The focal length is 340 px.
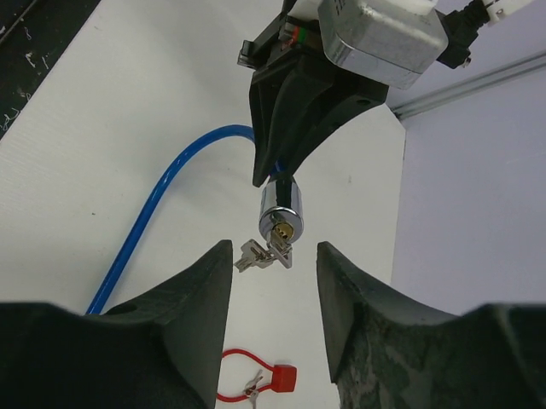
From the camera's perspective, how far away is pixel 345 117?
0.208 m

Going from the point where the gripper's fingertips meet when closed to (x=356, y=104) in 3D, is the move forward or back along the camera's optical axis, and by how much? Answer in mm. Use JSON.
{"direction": "forward", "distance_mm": 43}

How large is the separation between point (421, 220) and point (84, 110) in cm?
68.1

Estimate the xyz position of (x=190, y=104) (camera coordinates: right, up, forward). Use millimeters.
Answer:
(-112, 137, 438)

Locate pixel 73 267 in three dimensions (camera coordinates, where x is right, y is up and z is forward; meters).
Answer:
(-0.194, -0.057, 0.318)

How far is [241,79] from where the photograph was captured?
508 mm

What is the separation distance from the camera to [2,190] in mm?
288

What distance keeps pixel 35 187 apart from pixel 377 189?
63.6 cm

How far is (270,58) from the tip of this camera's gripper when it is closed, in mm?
123

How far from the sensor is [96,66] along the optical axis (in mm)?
360

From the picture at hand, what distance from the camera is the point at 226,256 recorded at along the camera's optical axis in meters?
0.134

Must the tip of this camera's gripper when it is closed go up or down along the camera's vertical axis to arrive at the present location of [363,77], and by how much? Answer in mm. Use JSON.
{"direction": "up", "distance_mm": 89}

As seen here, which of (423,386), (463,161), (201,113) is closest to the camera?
(423,386)

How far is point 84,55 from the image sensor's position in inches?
13.88

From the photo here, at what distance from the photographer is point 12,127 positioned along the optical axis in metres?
0.301

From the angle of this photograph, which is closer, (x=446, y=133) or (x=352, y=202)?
(x=352, y=202)

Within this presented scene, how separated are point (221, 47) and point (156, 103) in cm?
15.3

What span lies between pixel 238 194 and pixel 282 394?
0.963 feet

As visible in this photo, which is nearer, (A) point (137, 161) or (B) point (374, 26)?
(B) point (374, 26)

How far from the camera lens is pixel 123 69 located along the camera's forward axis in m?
0.380

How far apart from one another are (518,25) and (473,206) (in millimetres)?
374

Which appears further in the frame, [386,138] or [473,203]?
[386,138]

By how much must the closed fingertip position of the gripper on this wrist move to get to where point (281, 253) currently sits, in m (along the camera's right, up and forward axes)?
(0.004, -0.004, 0.021)

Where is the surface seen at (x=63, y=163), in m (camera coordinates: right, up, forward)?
(-0.208, 0.044, 0.324)

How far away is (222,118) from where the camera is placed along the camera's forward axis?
0.472 meters

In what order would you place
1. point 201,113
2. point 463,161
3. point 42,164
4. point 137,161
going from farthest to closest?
point 463,161
point 201,113
point 137,161
point 42,164

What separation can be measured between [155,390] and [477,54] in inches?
35.83
